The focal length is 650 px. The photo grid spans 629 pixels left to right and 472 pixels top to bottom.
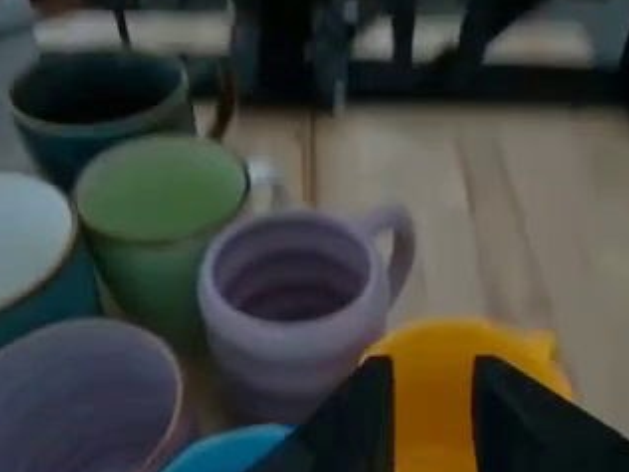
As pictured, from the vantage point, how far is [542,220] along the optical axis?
0.54 m

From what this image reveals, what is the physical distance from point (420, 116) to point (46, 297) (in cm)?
45.1

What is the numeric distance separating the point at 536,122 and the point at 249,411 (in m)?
0.47

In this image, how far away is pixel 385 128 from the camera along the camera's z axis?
63.4cm

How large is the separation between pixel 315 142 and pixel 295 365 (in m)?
0.37

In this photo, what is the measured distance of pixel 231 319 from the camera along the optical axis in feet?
0.89

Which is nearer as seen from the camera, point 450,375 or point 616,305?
point 450,375

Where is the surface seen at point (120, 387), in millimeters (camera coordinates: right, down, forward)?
(-83, 66, 286)

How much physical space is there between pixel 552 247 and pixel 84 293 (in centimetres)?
36.2

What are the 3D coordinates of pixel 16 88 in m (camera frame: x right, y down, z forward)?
(-0.168, -0.083, 0.393)

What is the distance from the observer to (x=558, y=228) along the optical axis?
529 mm

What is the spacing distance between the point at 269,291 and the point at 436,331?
8.8 cm

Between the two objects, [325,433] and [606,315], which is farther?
[606,315]

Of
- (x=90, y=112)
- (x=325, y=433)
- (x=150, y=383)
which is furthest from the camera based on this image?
(x=90, y=112)

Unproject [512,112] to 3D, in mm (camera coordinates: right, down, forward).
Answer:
(206, -128, 658)

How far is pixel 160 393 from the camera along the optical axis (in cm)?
27.3

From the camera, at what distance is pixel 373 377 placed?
9.5cm

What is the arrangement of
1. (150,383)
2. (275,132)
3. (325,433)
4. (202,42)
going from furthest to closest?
(202,42) > (275,132) > (150,383) > (325,433)

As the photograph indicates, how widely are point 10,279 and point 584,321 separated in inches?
14.57

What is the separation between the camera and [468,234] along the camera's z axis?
52.4 cm

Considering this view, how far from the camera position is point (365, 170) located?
1.915 feet

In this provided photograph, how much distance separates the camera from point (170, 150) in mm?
360

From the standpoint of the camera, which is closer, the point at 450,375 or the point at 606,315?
the point at 450,375
